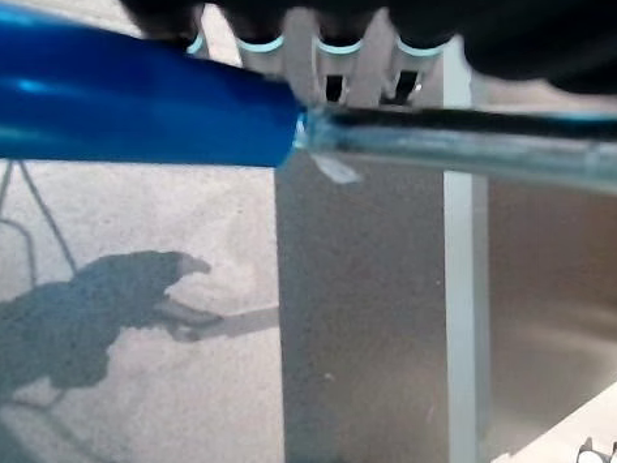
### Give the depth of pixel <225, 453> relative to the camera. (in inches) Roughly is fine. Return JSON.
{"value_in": 17}

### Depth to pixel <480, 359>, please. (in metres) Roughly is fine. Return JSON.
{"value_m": 0.36}

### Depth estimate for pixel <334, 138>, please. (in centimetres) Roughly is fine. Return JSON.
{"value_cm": 10}

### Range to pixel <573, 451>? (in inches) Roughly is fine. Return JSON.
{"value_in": 34}

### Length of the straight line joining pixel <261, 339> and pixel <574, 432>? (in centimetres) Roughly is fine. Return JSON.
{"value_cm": 84}

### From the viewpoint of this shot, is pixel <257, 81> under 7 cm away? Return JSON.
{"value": false}

